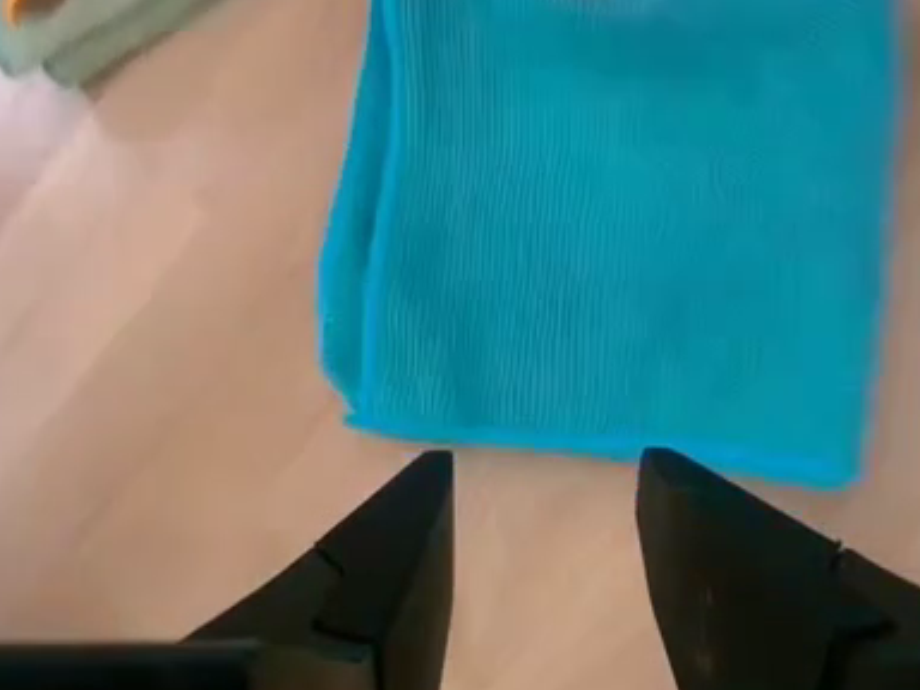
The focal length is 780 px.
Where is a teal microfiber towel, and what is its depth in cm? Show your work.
Pixel: (609, 231)
Endpoints: (348, 150), (888, 214)
Size in pixels = √((888 - 348)² + (214 - 150)²) = 544 px
Real size ≈ 15.6 cm
Depth = focal length × real size / size in pixels = 780 × 15.6 / 544 = 22.4 cm
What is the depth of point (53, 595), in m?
0.278
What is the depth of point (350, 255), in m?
0.242
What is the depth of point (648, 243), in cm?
21.2
